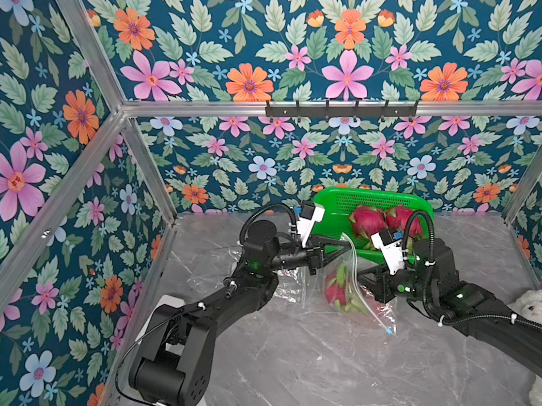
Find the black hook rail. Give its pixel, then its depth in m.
(327, 112), 0.929 m
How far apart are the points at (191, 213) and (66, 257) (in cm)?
49.0
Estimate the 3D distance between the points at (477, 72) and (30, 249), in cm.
104.2
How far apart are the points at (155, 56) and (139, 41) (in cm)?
4.3
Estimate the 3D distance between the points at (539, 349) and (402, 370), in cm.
44.6
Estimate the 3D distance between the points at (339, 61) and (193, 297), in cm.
73.8
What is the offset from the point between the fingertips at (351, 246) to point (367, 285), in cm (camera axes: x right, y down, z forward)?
3.3, 8.3, -1.1
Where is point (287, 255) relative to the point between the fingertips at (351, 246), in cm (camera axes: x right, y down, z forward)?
-13.6, 1.9, -3.6
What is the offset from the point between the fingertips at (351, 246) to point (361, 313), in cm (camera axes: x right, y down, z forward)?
2.1, 14.6, 0.3
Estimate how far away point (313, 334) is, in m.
0.948
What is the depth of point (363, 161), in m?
1.097
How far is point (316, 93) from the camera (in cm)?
93.4
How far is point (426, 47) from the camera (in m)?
0.839
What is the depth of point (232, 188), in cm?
117.2
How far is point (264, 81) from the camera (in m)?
0.899
